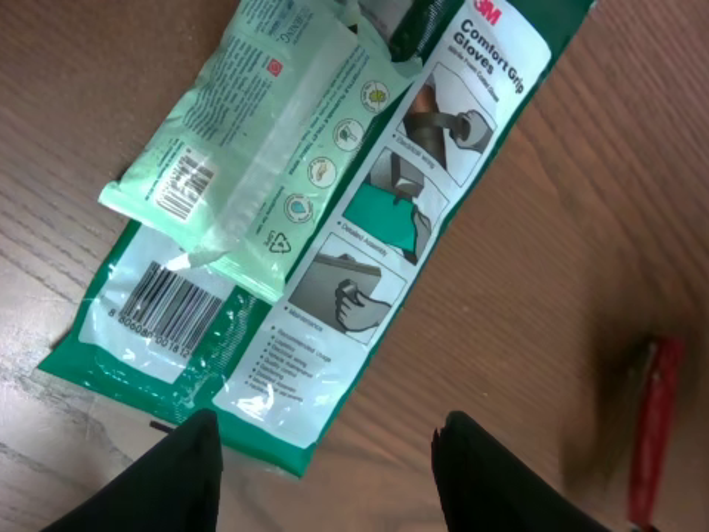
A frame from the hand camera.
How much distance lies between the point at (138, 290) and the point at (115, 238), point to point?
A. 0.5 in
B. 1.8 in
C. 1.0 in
C

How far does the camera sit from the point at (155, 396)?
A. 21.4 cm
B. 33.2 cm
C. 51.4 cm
A

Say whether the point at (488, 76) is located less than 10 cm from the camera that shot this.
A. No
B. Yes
A

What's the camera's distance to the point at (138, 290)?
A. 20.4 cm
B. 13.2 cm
A

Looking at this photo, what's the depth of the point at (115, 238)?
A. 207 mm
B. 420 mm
A

